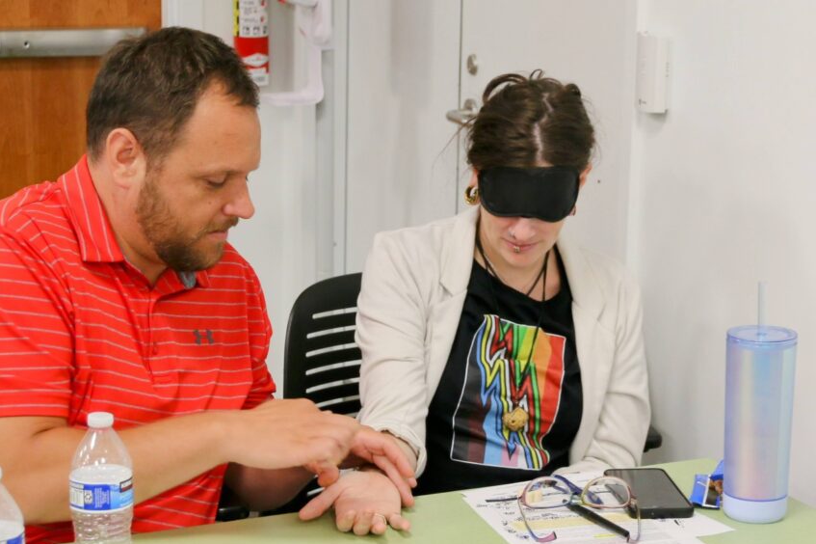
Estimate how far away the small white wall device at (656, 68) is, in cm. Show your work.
Opposite edges: (654, 33), (652, 114)
Physical size across the view ≈ 16.3 cm
Apparent size = √((654 − 652)² + (114 − 33)²) = 81 px
Focal length ≈ 1160 px
Depth = focal length × physical size ÷ apparent size = 1160 × 16.3 ÷ 81 = 233.4 cm
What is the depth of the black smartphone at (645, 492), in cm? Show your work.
Opposite edges: (604, 472), (692, 515)
Physical size across the view ≈ 15.5 cm
Apparent size = √((692 − 604)² + (515 − 472)²) = 98 px
Depth = focal length × physical size ÷ apparent size = 1160 × 15.5 ÷ 98 = 183.5 cm
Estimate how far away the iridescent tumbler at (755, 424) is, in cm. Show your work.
Opposite edges: (762, 324), (755, 523)
Physical size across the view ≈ 30.2 cm
Apparent size = √((762 − 755)² + (523 − 324)²) = 199 px
Depth = focal length × physical size ÷ apparent size = 1160 × 30.2 ÷ 199 = 176.0 cm
